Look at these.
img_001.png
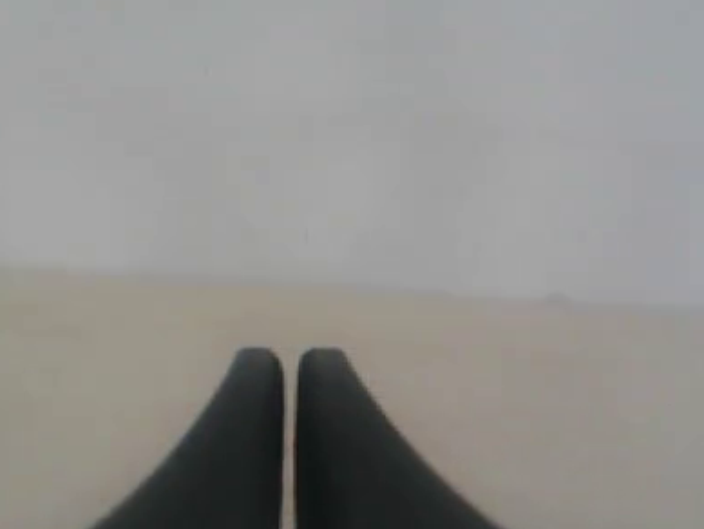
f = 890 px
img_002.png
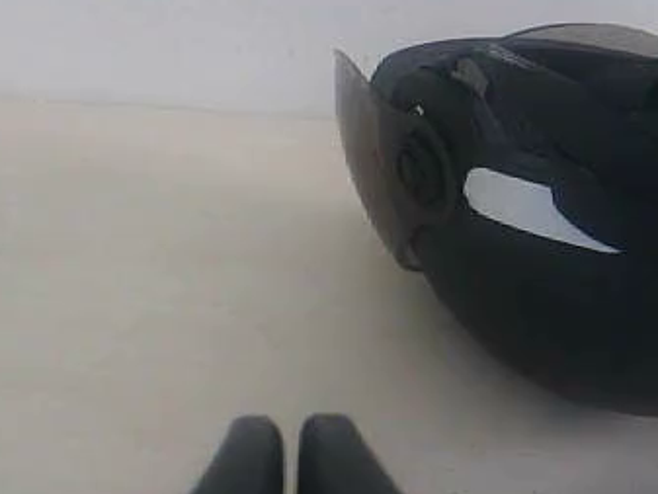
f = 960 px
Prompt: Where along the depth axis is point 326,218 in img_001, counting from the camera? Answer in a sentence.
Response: The distance from the camera to point 326,218 in img_001 comes out to 25.9 inches.

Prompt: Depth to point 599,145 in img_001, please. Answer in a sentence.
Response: Point 599,145 in img_001 appears at a camera distance of 26.5 inches.

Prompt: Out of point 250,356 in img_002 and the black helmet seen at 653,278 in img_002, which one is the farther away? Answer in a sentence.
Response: Of the pair point 250,356 in img_002 and the black helmet seen at 653,278 in img_002, the one farther out is point 250,356 in img_002.

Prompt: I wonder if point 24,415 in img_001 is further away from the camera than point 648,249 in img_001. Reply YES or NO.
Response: NO

